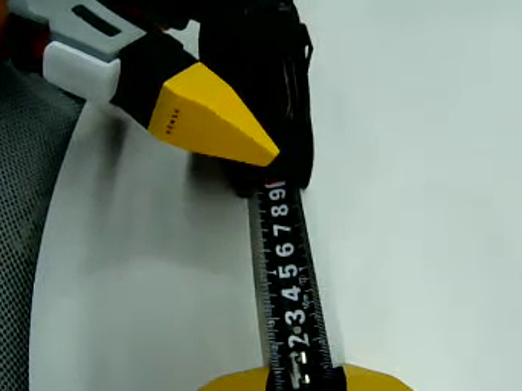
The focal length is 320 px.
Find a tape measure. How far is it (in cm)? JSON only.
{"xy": [299, 361], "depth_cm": 10.7}
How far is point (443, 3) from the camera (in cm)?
27.6
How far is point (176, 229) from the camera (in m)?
0.159
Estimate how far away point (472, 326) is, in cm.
13.0
